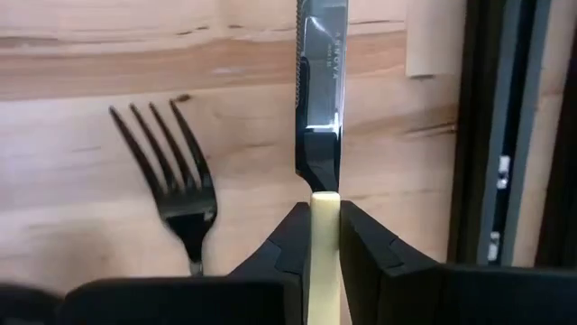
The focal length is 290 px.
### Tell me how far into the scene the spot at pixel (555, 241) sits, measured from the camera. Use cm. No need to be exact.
15cm

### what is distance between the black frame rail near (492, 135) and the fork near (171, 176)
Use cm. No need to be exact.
13cm

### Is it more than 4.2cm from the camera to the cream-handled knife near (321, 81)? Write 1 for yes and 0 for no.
1

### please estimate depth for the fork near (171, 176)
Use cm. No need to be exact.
12cm

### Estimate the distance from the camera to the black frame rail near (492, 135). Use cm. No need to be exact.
12cm

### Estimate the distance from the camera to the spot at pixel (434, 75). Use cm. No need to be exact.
12cm

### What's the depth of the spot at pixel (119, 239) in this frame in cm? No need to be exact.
12cm

